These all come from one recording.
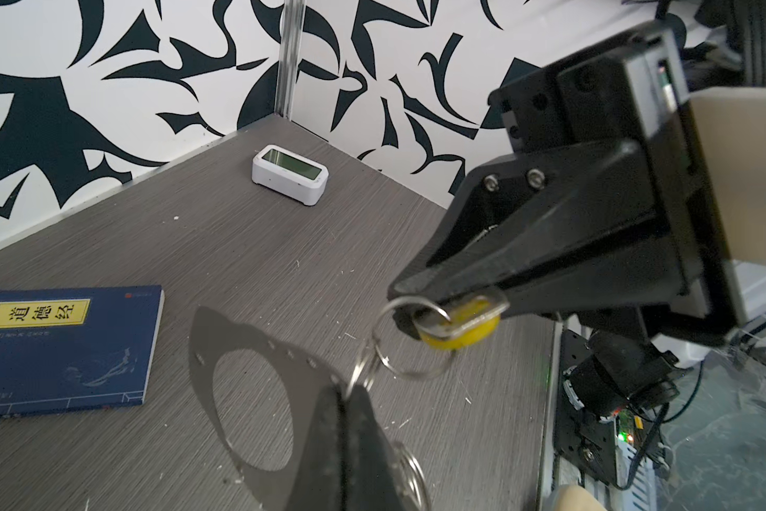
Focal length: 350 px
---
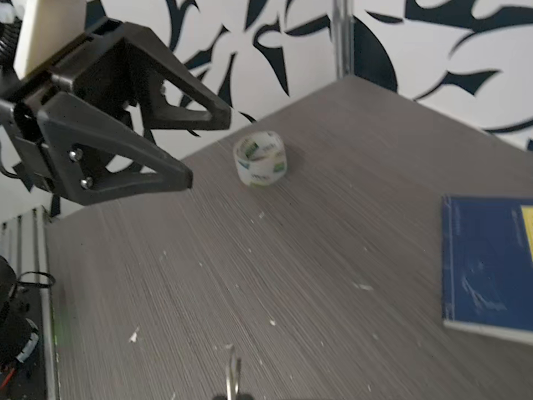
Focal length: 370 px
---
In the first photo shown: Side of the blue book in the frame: left.
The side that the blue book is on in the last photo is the right.
